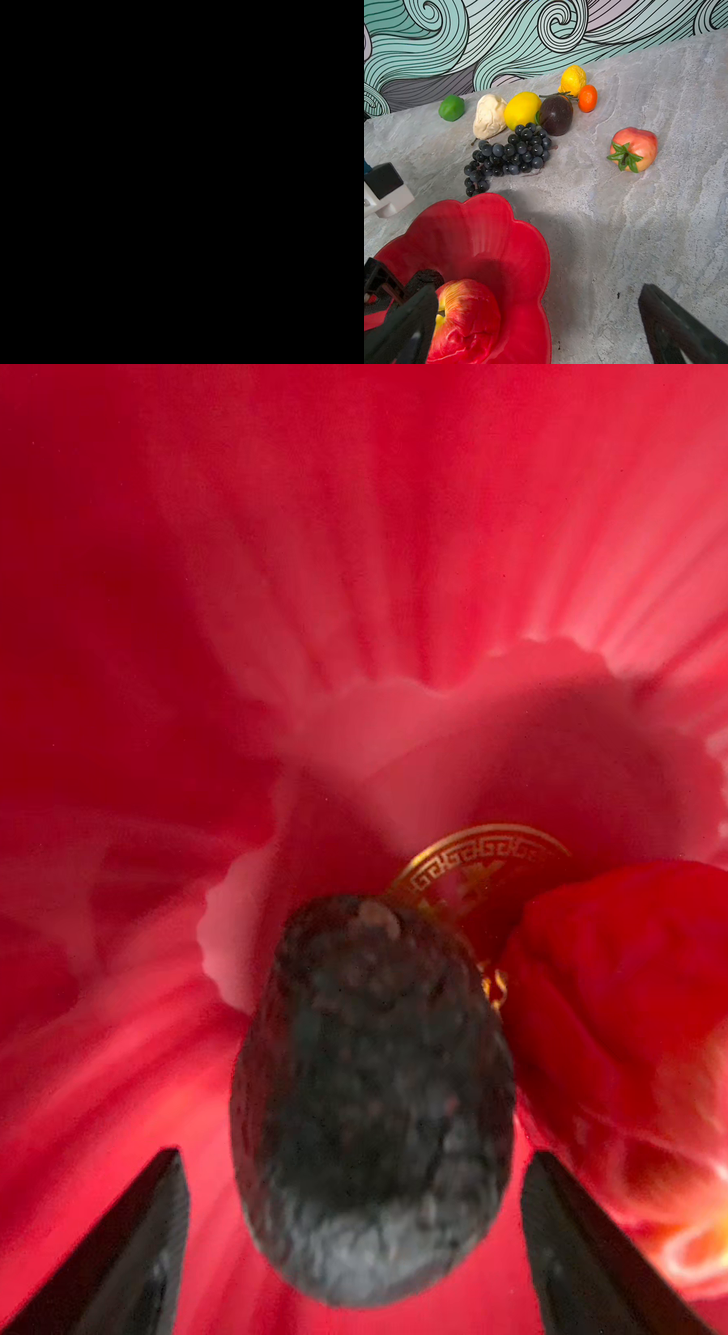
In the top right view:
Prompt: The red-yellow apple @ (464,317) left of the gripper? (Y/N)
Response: Y

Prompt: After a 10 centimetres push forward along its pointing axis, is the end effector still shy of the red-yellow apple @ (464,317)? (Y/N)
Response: N

